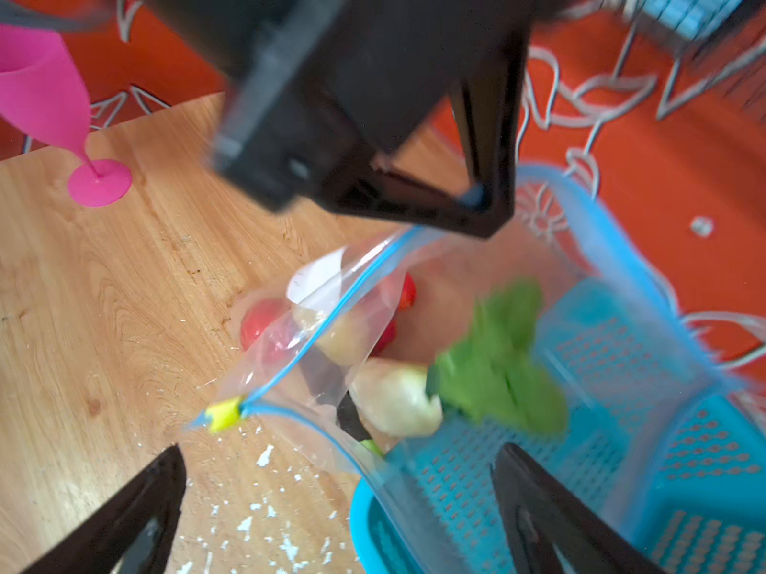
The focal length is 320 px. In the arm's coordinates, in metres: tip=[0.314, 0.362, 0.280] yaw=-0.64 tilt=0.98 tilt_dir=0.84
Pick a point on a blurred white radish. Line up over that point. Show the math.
Blurred white radish: at (393, 398)
Going straight down, the gripper lands at: (305, 466)
Error right in the image ~ 0.069 m
Error up in the image ~ 0.046 m
Image right, in the arm's axes = (cos(yaw), sin(yaw)) = (cos(-0.64), sin(-0.64)) = (0.802, -0.597)
Image up, in the arm's axes = (-sin(yaw), cos(yaw)) = (0.597, 0.802)
Move = error right * image right + error up * image up = 0.069 * (0.802, -0.597) + 0.046 * (0.597, 0.802) = (0.083, -0.004) m
New position = tip + move = (0.314, 0.362) + (0.083, -0.004) = (0.397, 0.358) m
Length of the move = sqrt(0.083**2 + (-0.004)**2) = 0.083 m
Lined up before moving (within 0.02 m)? 0.083 >= 0.02, so no
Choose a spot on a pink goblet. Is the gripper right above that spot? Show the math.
Pink goblet: at (27, 84)
Going straight down, the gripper lands at: (305, 466)
Error right in the image ~ -0.270 m
Error up in the image ~ 0.288 m
Image right, in the arm's axes = (cos(yaw), sin(yaw)) = (cos(-0.64), sin(-0.64)) = (0.802, -0.597)
Image up, in the arm's axes = (-sin(yaw), cos(yaw)) = (0.597, 0.802)
Move = error right * image right + error up * image up = -0.270 * (0.802, -0.597) + 0.288 * (0.597, 0.802) = (-0.045, 0.392) m
New position = tip + move = (0.314, 0.362) + (-0.045, 0.392) = (0.269, 0.754) m
Length of the move = sqrt((-0.045)**2 + 0.392**2) = 0.395 m
Lined up (within 0.02 m)? 0.395 >= 0.02, so no
